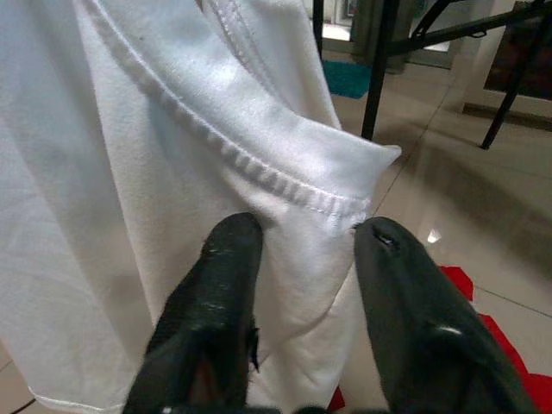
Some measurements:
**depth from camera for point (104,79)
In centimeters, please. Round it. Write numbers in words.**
Nine centimetres

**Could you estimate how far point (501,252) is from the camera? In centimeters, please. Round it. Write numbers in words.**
Ninety centimetres

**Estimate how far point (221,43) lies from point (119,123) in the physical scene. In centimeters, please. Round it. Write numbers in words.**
Four centimetres

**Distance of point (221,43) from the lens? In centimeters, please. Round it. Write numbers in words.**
Ten centimetres

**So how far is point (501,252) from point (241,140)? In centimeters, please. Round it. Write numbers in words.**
One hundred centimetres

